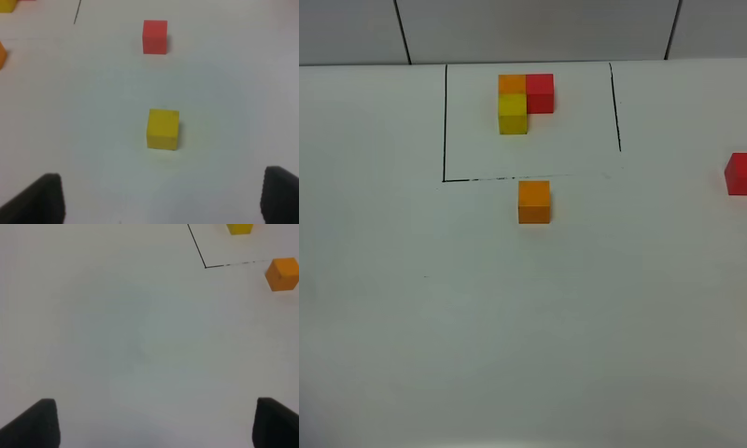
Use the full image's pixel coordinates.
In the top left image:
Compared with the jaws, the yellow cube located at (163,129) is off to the right.
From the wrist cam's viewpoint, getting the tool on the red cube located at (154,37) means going up.
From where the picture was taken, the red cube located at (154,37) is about 466 millimetres away.
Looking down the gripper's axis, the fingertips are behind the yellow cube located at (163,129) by 227 millimetres.
